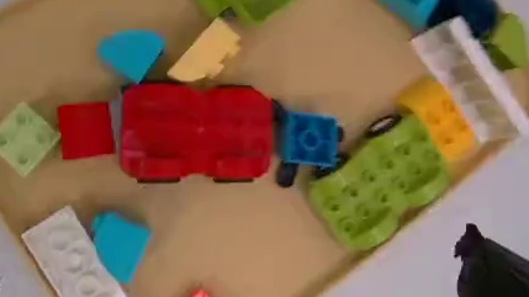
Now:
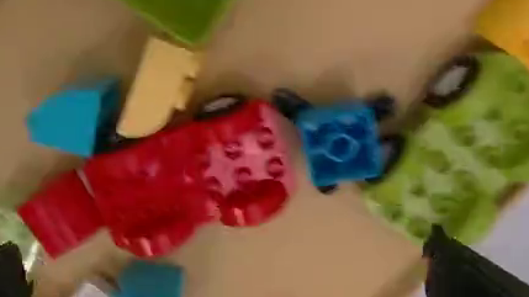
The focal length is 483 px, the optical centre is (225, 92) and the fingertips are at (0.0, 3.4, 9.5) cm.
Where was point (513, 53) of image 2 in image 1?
[420, 116]
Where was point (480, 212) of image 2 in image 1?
[386, 223]
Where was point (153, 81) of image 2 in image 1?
[205, 47]
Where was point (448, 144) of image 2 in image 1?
[375, 164]
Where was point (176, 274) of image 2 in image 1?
[144, 228]
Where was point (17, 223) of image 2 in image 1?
[42, 126]
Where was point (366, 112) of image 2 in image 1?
[333, 120]
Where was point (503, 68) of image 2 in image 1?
[414, 121]
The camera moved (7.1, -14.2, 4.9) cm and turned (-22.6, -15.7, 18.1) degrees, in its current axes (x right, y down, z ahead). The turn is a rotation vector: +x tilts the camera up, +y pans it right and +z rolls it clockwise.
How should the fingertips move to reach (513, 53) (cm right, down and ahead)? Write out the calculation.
Match in image 1: (420, 116)
Lens distortion: small
Corrected for the turn = (420, 116) rotated by (22.6, 15.7, -18.1) degrees = (590, -202)
Shift in y = -202 − 53 = -255 px
Pixels from centre = -202 − 92 = -294 px
Depth = (focal length × move down − pixels from centre × move ahead) ÷ shift = (483 × (-14.2) − (-294) × 4.9) ÷ (-255) = (-6858.6 − (-1440.6)) ÷ (-255) = -5418 ÷ (-255) = 21.2 cm
Right of the camera ≈ 12.8 cm
Down from the camera ≈ -1.7 cm
Offset = (right, down, depth) − fingertips = (12.8, -1.7, 21.2) − (0.0, 3.4, 9.5) = (12.8, -5.1, 11.7) cm
Is that point where the fingertips would close? no
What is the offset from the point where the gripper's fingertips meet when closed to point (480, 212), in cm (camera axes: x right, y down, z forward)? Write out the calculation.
Match in image 1: (386, 223)
Lens distortion: small
Corrected for the turn = (386, 223) rotated by (22.6, 15.7, -18.1) degrees = (557, -52)
Shift in y = -52 − 212 = -264 px
Pixels from centre = -52 − 92 = -144 px
Depth = (focal length × move down − pixels from centre × move ahead) ÷ shift = (483 × (-14.2) − (-144) × 4.9) ÷ (-264) = (-6858.6 − (-705.6)) ÷ (-264) = -6153 ÷ (-264) = 23.3 cm
Right of the camera = (x − centre x) × depth ÷ focal length = (480 − 225) × 23.3 ÷ 483 = 12.3 cm
Down from the camera = (y − centre y) × depth ÷ focal length = (212 − 92) × 23.3 ÷ 483 = 5.8 cm
Offset = (right, down, depth) − fingertips = (12.3, 5.8, 23.3) − (0.0, 3.4, 9.5) = (12.3, 2.4, 13.8) cm
Is that point where the fingertips would close? no
